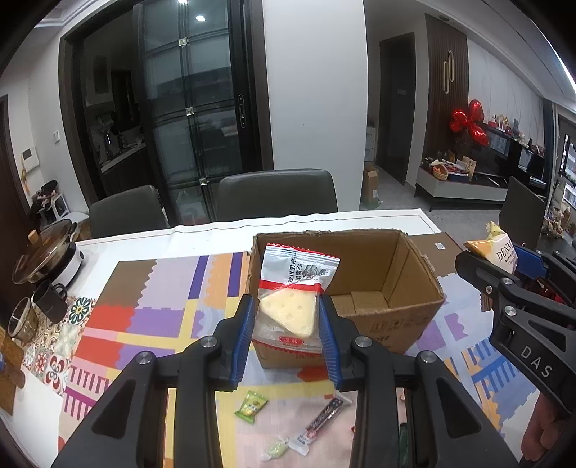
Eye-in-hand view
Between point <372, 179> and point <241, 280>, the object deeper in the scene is point <372, 179>.
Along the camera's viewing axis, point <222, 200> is 67.2 centimeters out.
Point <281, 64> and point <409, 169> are 218.9 centimeters apart.
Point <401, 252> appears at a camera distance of 32.4 centimeters.
